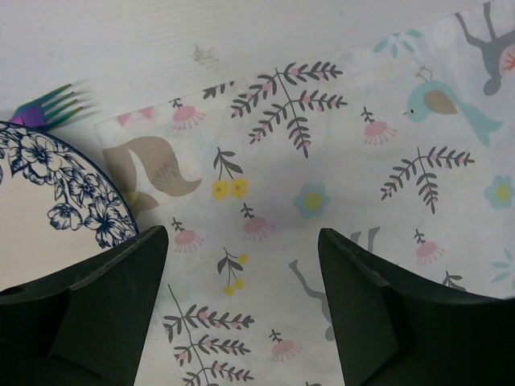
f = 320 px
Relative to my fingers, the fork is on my left.
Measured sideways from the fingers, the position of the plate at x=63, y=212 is 13.9 centimeters left.
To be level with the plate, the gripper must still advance 5.8 centimeters.
